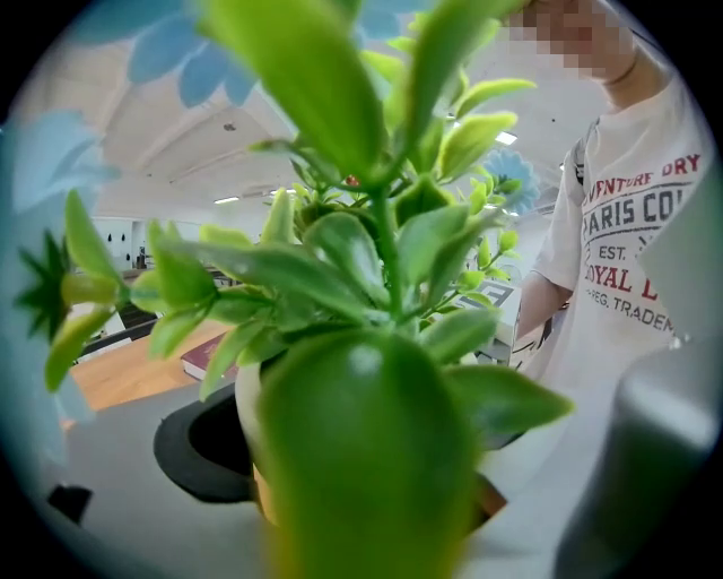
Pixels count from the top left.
Judging by eye, pixel [254, 173] is 3.5 m from the camera.
distance from pixel [243, 164] to pixel [221, 153] is roughly 0.6 m
Checking pixel [221, 153] against pixel [234, 183], the one with less depth is pixel [221, 153].
Pixel [254, 173] lies at a distance from pixel [214, 213] of about 2.2 m.
